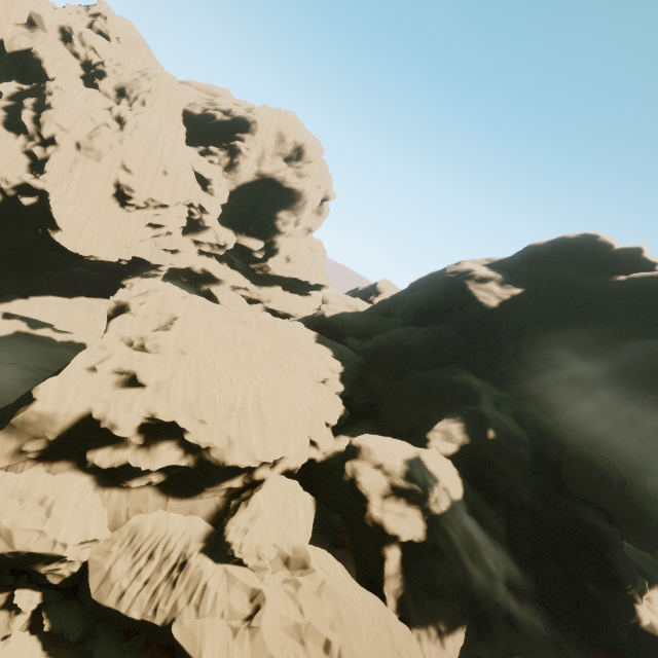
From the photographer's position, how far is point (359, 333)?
169ft

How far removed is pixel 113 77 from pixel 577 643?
93.6 metres

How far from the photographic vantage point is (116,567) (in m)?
19.7

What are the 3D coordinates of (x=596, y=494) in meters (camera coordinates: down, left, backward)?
(14.92, -24.22, -29.75)

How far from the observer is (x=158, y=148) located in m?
53.7

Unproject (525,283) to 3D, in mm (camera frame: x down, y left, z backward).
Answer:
(-6110, -26294, -43938)

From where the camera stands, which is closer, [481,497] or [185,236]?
[481,497]

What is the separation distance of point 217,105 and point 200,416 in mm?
69246

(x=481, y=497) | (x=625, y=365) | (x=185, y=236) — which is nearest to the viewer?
(x=481, y=497)

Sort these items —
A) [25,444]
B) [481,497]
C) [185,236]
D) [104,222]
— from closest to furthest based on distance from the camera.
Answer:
[25,444], [481,497], [104,222], [185,236]

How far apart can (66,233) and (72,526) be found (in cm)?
3896

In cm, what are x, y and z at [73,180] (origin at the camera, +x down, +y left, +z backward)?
(-2081, 3579, -4609)

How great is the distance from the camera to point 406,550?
23.0 m

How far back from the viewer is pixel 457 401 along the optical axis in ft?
116

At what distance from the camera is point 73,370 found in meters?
26.4

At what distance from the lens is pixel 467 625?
23.8 meters

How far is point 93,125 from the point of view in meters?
50.1

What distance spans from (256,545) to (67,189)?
5127 centimetres

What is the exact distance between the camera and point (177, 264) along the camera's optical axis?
219ft

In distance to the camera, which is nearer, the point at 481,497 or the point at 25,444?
the point at 25,444

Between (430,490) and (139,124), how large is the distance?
64.5 m

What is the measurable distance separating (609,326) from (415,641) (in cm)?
3773
